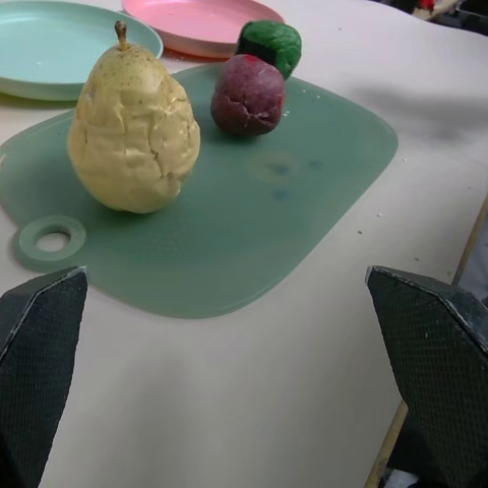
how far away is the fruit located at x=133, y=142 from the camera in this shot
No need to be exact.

It's 19cm away.

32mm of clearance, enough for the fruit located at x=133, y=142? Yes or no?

no

